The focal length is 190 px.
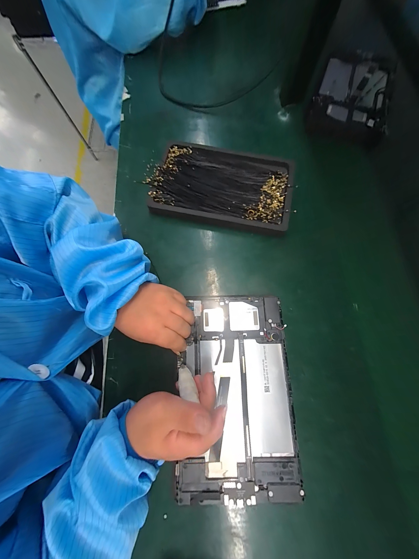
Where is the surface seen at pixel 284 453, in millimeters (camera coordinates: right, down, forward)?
(91, 212, 223)

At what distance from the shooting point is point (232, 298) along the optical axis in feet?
0.923

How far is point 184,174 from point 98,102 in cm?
55.6

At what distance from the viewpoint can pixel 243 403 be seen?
0.784 feet

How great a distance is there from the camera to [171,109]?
0.447m

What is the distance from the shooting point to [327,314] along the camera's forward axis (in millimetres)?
293

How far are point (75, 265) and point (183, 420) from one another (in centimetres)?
19.9

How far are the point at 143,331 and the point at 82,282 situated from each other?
0.081m

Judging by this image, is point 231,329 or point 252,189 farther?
point 252,189

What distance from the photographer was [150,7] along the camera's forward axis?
428 millimetres

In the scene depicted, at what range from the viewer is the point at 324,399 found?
261 millimetres

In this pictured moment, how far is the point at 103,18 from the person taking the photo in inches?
17.58

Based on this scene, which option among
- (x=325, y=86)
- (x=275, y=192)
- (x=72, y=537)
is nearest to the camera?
(x=72, y=537)

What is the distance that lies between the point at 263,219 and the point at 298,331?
194mm

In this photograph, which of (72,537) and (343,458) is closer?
(72,537)

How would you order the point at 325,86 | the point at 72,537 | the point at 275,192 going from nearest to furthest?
the point at 72,537
the point at 275,192
the point at 325,86

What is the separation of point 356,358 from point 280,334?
12.4cm

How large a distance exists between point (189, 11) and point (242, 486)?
903mm

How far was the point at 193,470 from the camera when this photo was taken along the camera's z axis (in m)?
0.219

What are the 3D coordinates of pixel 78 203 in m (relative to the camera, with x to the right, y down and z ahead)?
(-0.166, -0.095, 0.242)

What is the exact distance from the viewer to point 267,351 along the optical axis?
0.259 meters

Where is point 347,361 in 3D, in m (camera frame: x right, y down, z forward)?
(0.203, 0.120, 0.274)

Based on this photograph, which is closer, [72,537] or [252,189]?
[72,537]
